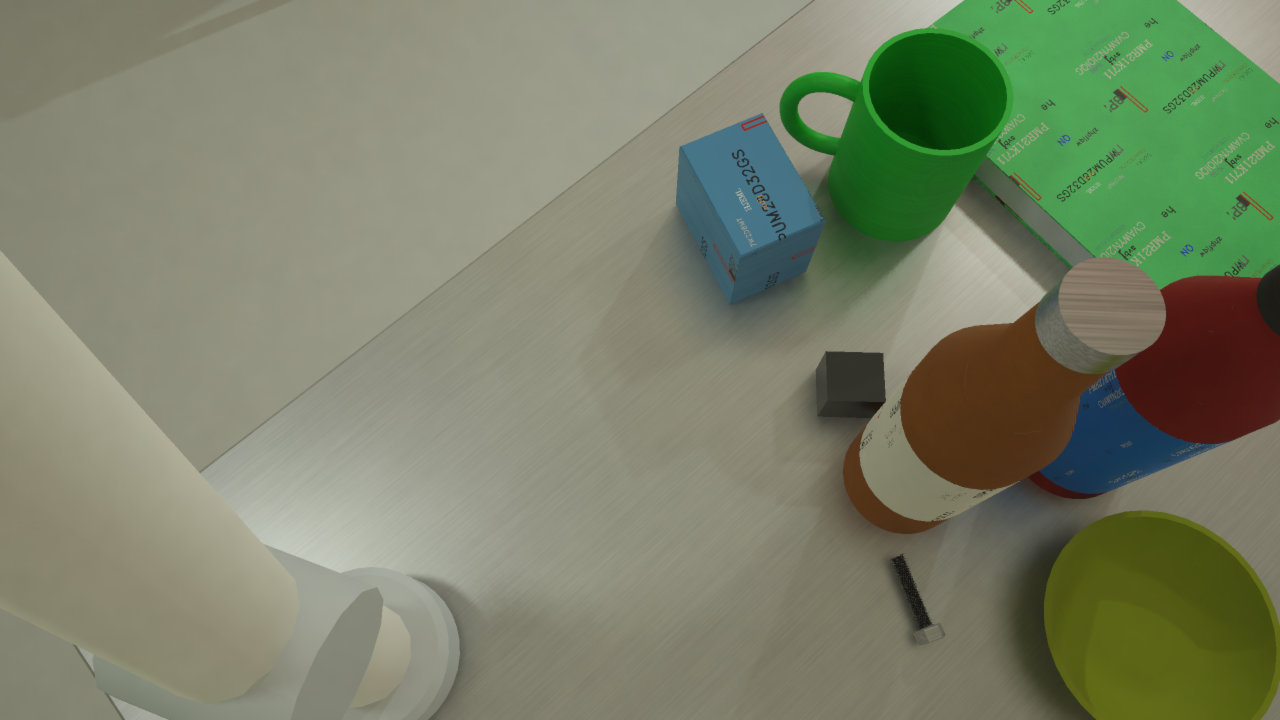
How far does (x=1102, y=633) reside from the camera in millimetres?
455

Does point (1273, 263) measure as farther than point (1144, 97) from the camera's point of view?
No

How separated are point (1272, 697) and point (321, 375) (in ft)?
4.162

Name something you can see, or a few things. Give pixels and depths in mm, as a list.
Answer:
- bottle [998, 399]: 317 mm
- block [850, 384]: 470 mm

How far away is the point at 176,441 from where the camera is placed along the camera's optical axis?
1.393 meters

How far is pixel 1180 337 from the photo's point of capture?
0.346 metres

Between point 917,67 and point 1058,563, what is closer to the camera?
point 1058,563

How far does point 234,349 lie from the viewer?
143.9 cm

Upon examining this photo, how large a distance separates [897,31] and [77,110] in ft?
4.949

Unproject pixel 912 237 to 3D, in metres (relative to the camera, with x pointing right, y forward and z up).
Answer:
(0.152, 0.525, 0.068)

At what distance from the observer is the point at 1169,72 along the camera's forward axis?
536 millimetres

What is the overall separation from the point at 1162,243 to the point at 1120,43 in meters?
0.128

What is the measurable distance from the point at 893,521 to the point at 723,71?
284 millimetres

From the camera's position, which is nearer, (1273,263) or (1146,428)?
(1146,428)

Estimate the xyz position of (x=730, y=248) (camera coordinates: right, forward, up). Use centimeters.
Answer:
(4.5, 46.7, 5.5)

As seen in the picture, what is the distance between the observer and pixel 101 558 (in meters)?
0.177

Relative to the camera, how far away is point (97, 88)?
1.594m

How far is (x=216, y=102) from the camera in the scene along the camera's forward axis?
158.4 cm
